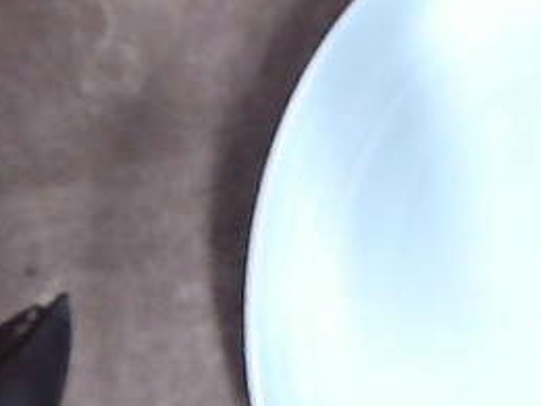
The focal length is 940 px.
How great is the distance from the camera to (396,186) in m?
0.219

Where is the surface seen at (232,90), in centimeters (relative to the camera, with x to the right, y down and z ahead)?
(-0.9, -2.6, 21.5)

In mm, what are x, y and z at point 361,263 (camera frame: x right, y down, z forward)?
(21, 14, 215)

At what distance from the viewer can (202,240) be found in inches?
8.29

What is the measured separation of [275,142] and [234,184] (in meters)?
0.016

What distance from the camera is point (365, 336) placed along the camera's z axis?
0.214m

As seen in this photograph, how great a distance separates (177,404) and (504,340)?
77 millimetres

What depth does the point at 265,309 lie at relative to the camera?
20.6cm

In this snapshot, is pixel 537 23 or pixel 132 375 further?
pixel 537 23

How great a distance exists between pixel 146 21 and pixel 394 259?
0.078m

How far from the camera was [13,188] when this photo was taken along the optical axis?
201 millimetres

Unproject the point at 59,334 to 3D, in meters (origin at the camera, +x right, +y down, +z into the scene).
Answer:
(-0.028, 0.017, 0.129)

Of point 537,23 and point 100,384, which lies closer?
point 100,384

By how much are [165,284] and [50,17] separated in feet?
0.206

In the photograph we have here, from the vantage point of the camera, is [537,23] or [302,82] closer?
[302,82]

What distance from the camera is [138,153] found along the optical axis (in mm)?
209

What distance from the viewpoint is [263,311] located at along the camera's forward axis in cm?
20.6

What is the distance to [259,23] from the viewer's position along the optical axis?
0.219m

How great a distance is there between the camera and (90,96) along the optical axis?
20.7 cm

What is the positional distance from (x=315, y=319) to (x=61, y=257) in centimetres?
5.6

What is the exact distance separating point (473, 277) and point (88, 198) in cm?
9.0
